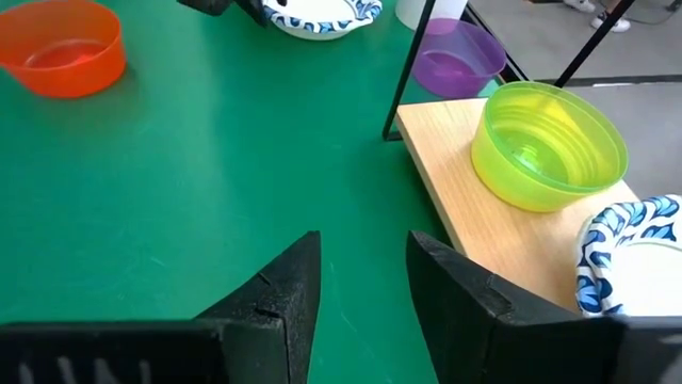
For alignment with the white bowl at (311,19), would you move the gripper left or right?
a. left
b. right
a
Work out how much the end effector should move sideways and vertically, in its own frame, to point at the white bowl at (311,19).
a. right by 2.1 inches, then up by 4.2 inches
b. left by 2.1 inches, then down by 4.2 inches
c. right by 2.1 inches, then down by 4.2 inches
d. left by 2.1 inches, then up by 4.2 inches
d
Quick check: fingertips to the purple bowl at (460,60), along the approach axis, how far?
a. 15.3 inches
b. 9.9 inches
a
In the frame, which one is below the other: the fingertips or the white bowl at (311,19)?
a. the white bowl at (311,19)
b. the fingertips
b
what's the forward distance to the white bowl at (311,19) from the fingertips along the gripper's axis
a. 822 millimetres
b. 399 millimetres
b
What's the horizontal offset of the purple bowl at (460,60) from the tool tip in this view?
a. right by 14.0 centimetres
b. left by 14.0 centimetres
a
